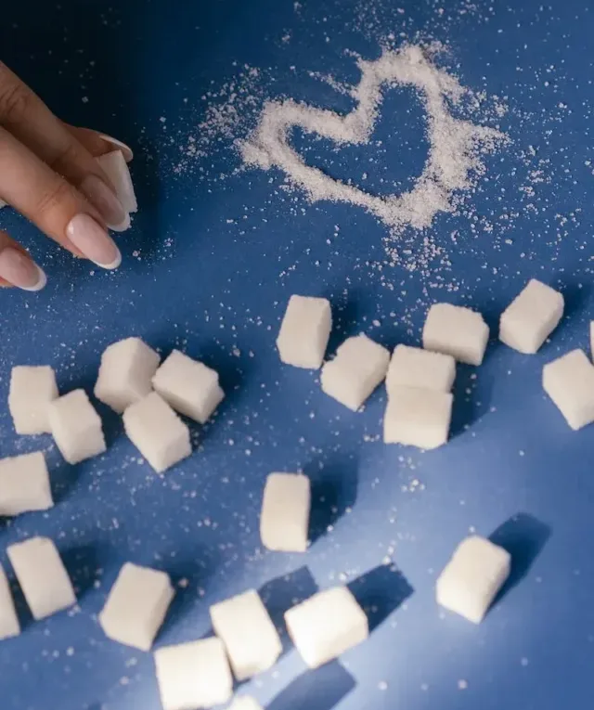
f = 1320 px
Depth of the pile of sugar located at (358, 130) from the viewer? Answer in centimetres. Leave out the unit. 34.6
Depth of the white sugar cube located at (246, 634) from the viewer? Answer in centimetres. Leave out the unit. 28.7
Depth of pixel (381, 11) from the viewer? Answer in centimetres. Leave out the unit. 36.8
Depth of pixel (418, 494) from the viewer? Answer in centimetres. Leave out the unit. 30.3
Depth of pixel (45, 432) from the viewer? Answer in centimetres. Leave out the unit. 31.6
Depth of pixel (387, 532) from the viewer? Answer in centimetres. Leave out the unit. 30.0
